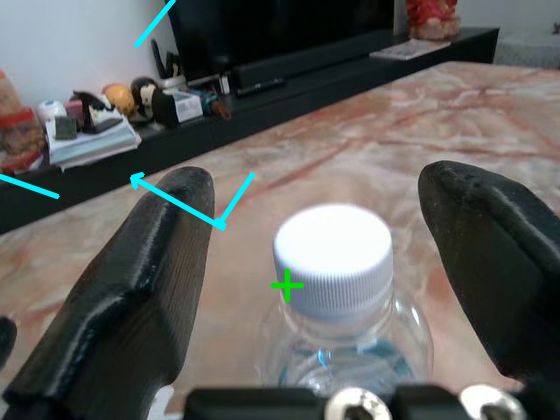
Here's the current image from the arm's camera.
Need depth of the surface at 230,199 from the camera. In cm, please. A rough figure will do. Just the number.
37
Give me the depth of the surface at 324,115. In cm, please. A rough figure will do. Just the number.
54
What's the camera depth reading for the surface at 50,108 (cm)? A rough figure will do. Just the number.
119
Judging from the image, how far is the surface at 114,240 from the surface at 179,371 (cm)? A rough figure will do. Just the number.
3
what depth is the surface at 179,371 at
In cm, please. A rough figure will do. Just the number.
7
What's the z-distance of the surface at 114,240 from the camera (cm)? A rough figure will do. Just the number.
7
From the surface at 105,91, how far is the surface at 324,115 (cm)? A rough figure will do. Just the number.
104
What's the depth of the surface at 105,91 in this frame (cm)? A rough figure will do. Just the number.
127
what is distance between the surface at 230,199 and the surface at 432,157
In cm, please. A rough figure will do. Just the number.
22
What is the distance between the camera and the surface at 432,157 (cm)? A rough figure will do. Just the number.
38
